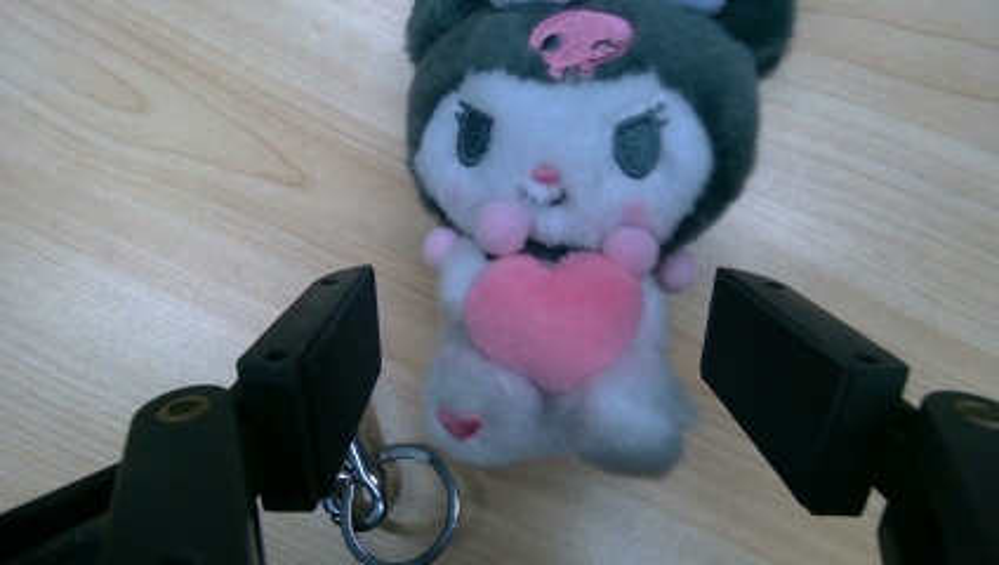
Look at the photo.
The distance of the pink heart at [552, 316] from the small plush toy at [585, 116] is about 37 mm.
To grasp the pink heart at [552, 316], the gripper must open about 28 mm.
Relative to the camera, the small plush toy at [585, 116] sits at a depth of 93 mm.
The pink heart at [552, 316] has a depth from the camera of 89 mm.
